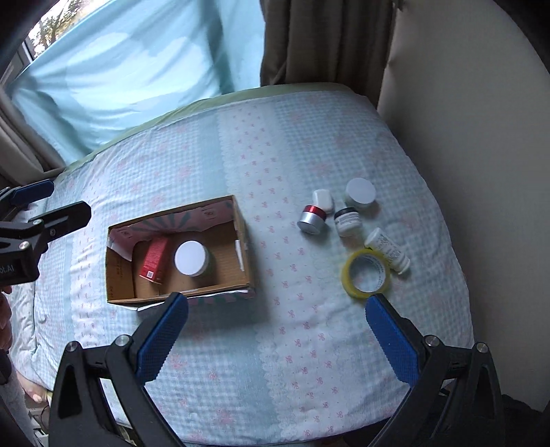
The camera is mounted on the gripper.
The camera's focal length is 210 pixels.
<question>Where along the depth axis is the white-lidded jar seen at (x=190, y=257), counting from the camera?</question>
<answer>0.381 meters</answer>
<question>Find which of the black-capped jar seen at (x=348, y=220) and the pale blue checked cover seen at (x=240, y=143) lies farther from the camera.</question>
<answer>the pale blue checked cover</answer>
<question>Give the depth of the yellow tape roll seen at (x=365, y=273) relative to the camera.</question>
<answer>0.397 meters</answer>
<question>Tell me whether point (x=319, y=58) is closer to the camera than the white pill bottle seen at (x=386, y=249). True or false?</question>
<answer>false</answer>
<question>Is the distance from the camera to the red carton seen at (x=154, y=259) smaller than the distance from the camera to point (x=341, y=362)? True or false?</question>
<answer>false</answer>
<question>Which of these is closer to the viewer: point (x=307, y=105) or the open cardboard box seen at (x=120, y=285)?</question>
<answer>the open cardboard box seen at (x=120, y=285)</answer>
